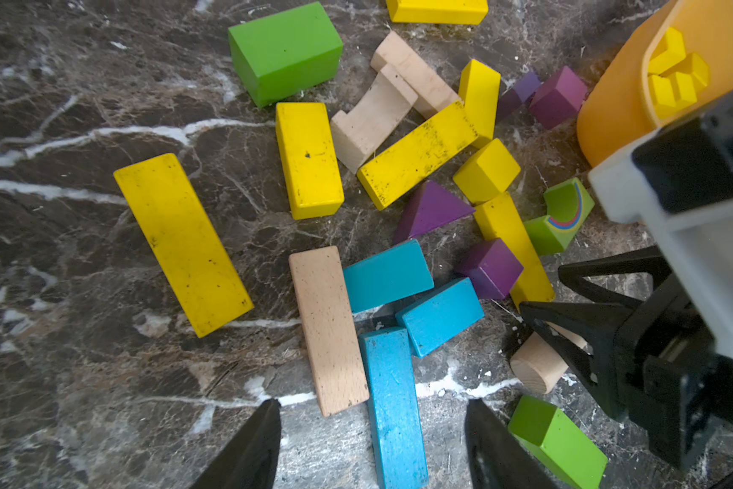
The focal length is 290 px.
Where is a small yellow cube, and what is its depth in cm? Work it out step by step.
Position in the image: (490, 170)
Opposite edges: (472, 155), (501, 192)
Size in pixels = sqrt((501 - 472)^2 + (192 - 155)^2) = 47 px
Real size: about 3.3 cm
Depth = focal length * real size / size in pixels = 290 * 3.3 / 47 = 20.4 cm
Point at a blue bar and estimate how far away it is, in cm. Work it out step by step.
Position in the image: (399, 449)
Opposite edges: (370, 417), (418, 410)
Size in pixels = sqrt((418 - 370)^2 + (417 - 410)^2) = 49 px
Real size: about 3.1 cm
Depth = focal length * real size / size in pixels = 290 * 3.1 / 49 = 18.3 cm
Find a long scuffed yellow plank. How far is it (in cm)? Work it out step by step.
Position in the image: (153, 183)
Opposite edges: (143, 162), (226, 322)
Size in pixels = sqrt((226 - 143)^2 + (322 - 162)^2) = 180 px
Real size: about 8.9 cm
Depth = focal length * real size / size in pixels = 290 * 8.9 / 180 = 14.3 cm
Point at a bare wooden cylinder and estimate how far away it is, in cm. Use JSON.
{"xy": [537, 364], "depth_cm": 20.0}
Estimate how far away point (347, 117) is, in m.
0.173
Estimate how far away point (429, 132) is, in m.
0.199
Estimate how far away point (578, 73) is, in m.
0.302
